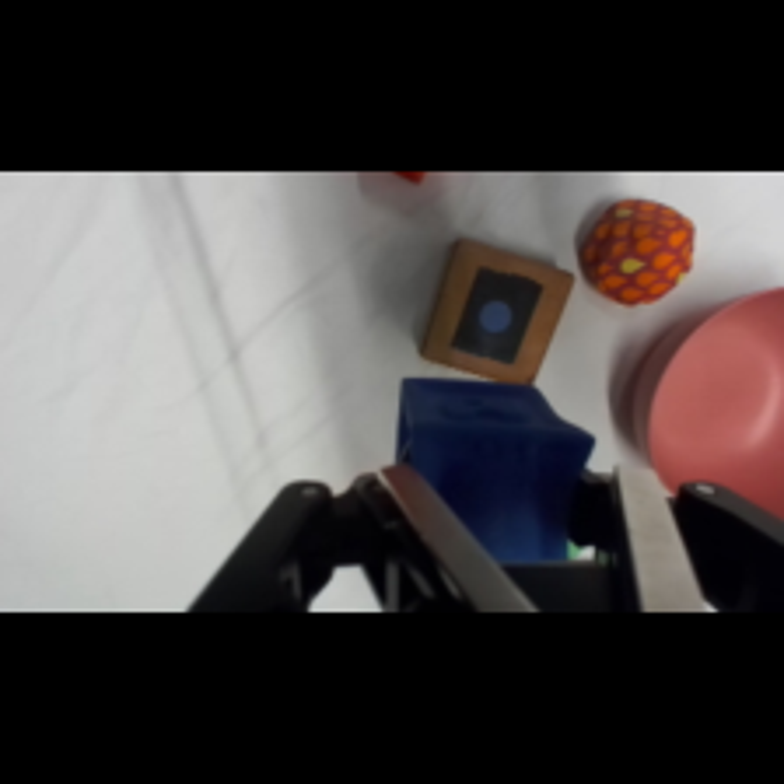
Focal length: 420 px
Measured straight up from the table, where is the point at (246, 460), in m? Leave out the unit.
0.000
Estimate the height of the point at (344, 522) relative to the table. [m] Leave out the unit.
0.249
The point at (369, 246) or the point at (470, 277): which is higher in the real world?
point at (470, 277)
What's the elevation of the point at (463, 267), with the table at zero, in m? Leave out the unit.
0.036
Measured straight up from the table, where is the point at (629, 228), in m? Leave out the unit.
0.041
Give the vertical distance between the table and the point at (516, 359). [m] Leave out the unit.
0.037
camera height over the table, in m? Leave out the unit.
0.347
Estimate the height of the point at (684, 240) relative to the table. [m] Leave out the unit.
0.049
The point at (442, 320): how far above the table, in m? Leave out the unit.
0.036
